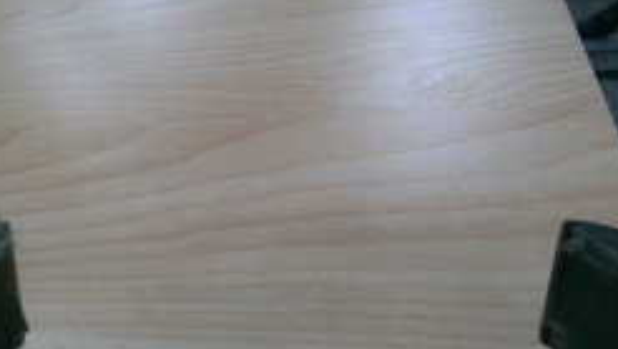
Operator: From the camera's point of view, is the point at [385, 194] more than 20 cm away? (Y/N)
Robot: N
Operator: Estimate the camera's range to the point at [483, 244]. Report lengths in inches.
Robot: 5.8 in, roughly.
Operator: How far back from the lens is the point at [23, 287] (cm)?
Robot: Its depth is about 14.6 cm.
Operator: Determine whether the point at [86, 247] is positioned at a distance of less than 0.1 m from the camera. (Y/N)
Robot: N
